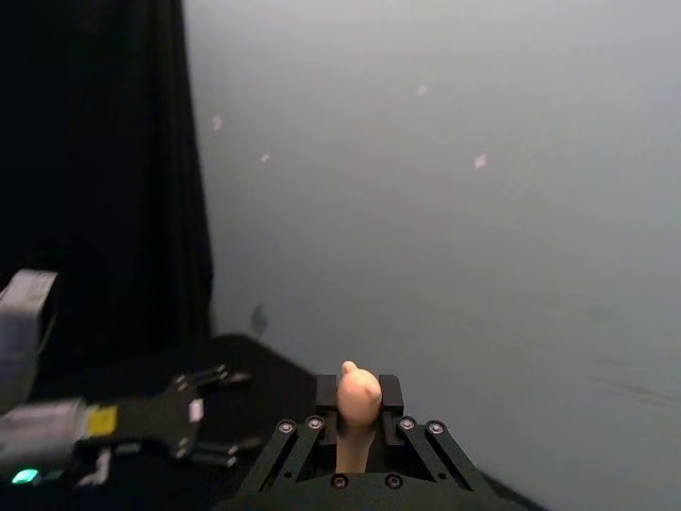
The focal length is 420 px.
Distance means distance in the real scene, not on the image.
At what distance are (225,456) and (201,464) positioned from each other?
0.068 ft

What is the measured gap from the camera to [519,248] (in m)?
0.43

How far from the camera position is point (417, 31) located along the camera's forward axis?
0.48 meters

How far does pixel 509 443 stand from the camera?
469mm

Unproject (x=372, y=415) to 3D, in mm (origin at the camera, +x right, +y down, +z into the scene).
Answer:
(12, 56, 147)

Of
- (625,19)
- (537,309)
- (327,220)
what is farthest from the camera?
(327,220)

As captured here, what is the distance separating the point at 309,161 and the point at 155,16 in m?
0.55

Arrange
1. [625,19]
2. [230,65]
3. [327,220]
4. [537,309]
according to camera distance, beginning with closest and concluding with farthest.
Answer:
[625,19] < [537,309] < [327,220] < [230,65]

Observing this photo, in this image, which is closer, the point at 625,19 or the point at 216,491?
the point at 625,19

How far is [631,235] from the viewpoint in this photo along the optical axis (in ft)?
1.16

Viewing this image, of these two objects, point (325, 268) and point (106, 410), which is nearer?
point (106, 410)

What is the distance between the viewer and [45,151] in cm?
80.7

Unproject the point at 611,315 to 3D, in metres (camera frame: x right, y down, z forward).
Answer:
(0.246, 0.054, 0.374)

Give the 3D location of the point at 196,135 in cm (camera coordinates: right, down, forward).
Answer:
(-32.2, -27.4, 95.1)

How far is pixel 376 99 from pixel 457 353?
0.34m

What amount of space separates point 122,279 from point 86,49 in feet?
1.56

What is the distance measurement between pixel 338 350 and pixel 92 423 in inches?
15.23

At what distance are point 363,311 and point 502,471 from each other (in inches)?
10.46

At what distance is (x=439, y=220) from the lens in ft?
1.63

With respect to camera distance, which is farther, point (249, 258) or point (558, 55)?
point (249, 258)

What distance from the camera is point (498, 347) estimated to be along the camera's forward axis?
1.519ft

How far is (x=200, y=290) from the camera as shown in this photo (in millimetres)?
987

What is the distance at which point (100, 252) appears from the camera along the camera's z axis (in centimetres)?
89.2
